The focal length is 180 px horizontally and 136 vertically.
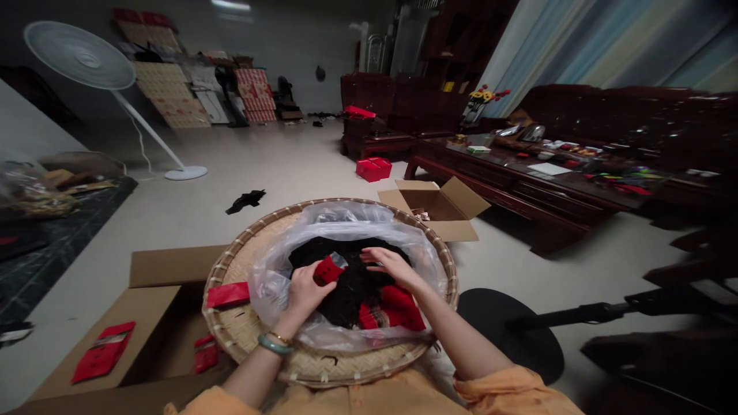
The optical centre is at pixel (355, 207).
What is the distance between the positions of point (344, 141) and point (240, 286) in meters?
2.301

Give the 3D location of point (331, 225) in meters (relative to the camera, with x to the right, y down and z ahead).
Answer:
(-0.067, 0.067, 0.493)

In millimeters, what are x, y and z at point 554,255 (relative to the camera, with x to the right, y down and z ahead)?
(1295, 419, 1168)

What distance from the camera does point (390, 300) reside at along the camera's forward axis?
1.477 ft

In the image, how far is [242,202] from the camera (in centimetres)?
141.4

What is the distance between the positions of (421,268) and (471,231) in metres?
0.586

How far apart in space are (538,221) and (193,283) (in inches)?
71.97

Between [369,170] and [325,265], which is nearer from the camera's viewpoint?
[325,265]

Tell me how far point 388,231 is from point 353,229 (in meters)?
0.110

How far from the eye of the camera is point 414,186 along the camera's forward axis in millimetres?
1312

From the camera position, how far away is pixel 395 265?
0.368 metres

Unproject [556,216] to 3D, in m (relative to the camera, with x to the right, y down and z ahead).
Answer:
(1.192, 0.078, 1.069)

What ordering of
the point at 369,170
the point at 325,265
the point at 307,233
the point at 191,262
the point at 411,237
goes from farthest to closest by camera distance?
the point at 369,170 → the point at 191,262 → the point at 411,237 → the point at 307,233 → the point at 325,265

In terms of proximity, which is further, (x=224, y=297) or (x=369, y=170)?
(x=369, y=170)

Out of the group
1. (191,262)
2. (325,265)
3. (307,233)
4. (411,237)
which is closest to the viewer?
(325,265)

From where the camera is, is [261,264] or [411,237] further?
[411,237]

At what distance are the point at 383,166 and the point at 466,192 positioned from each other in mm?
986

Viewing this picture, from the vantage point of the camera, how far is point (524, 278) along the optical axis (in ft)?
4.216

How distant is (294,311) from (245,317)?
212 millimetres

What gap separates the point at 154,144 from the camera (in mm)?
1587

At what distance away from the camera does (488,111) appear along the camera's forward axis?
2566 millimetres

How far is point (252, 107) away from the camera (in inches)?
163.43

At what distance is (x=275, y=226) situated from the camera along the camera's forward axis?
71.6 centimetres
